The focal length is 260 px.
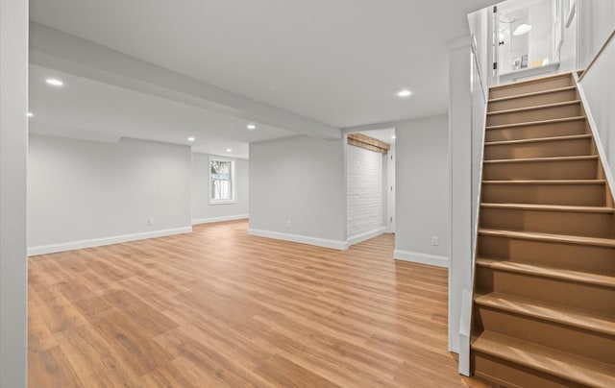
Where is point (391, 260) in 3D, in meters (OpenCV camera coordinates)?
(1.43, 1.14, 4.46)

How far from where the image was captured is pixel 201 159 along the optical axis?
8867mm

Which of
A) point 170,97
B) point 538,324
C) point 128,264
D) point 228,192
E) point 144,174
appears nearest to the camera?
point 538,324

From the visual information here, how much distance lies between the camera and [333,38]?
2020mm

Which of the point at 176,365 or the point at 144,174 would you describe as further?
the point at 144,174

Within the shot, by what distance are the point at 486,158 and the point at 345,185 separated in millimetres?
2733

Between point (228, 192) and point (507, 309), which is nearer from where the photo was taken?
point (507, 309)

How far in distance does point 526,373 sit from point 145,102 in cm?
454

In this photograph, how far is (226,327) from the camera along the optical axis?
2.33m

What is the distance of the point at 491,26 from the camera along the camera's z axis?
12.7 ft

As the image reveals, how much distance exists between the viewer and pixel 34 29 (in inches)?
69.3

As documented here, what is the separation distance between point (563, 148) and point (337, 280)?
2731mm

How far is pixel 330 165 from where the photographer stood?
5.41 meters

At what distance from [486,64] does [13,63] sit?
4624 millimetres

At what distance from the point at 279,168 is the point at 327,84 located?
11.5ft

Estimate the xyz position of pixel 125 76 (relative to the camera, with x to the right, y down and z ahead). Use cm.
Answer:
(-154, -100, 222)

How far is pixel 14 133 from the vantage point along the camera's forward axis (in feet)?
2.52

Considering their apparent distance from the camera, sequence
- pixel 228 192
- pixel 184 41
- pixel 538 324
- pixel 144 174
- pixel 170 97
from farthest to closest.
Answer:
pixel 228 192 > pixel 144 174 > pixel 170 97 > pixel 184 41 > pixel 538 324

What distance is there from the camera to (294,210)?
5.98 meters

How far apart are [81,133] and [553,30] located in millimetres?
9383

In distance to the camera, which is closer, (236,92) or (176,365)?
(176,365)

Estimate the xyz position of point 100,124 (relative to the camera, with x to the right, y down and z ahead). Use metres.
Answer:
(-3.67, -1.23, 4.64)

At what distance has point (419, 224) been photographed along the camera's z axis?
14.5 ft
